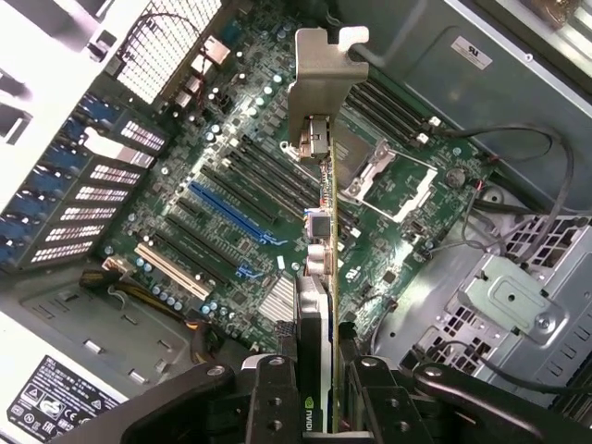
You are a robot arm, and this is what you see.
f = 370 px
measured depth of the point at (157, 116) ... 34 cm
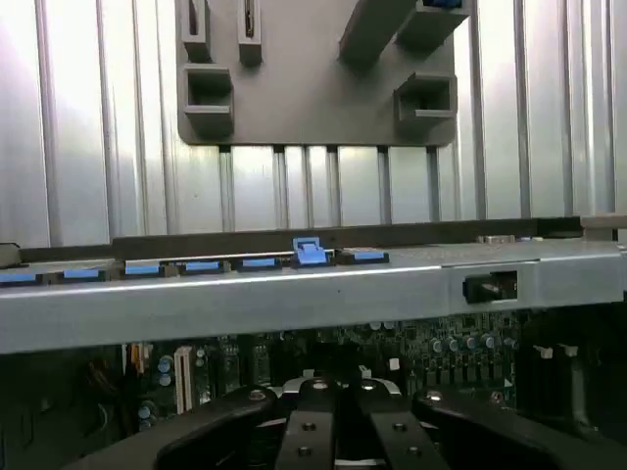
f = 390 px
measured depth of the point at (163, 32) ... 27 cm
